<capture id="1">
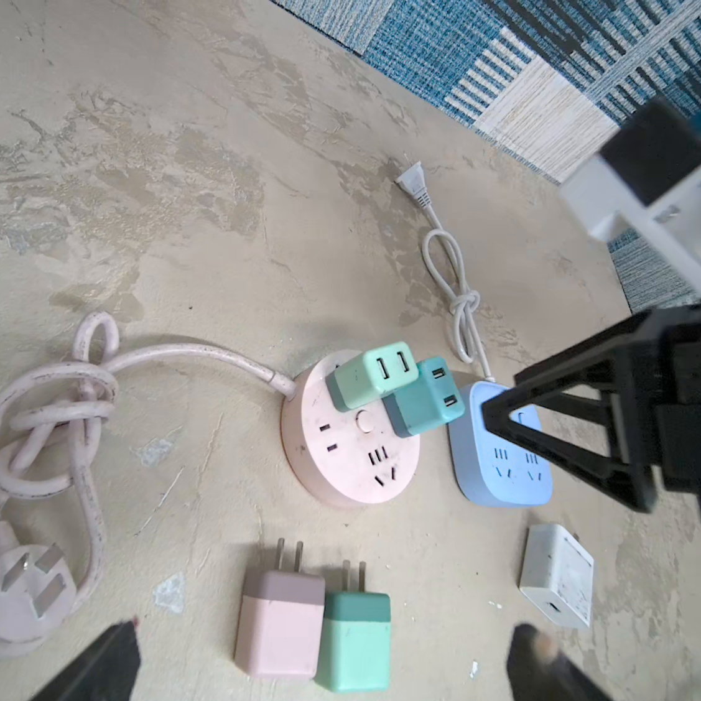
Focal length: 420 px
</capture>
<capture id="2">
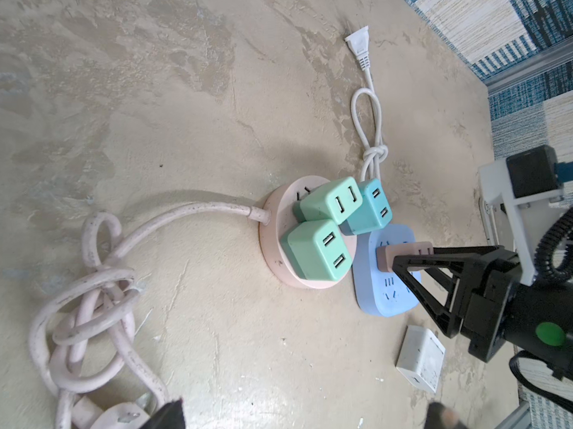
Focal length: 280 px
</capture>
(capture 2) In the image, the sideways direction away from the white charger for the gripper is left.
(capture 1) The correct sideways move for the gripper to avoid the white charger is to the left.
